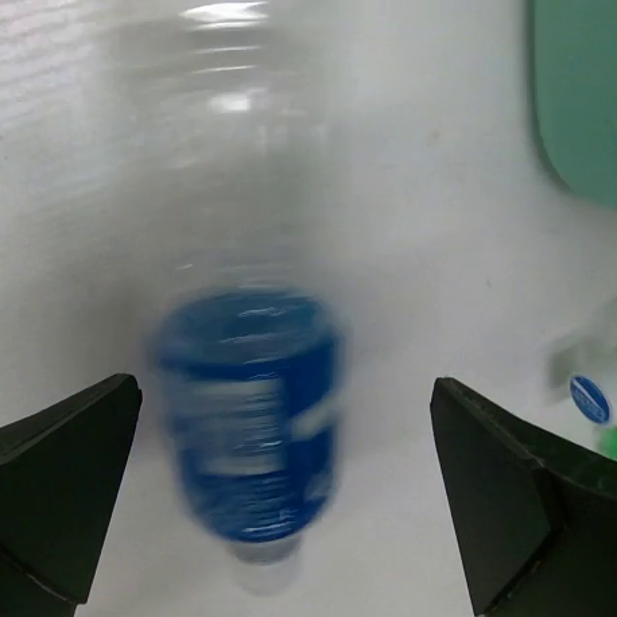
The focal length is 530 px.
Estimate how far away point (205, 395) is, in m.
0.153
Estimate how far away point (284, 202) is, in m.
0.197
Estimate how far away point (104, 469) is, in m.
0.127
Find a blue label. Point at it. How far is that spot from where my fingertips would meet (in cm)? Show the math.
Where the fingertips would meet: at (281, 388), depth ≈ 14.9 cm
Blue label: at (588, 396), depth ≈ 24.1 cm
Ahead = object depth − fingertip depth = 24.1 − 14.9 = 9.2 cm
Right of the fingertips ≈ 13.7 cm
Down from the fingertips ≈ 1.5 cm
Total distance = √(ahead² + right² + down²) = √(9.2² + 13.7² + 1.5²) = 16.6 cm
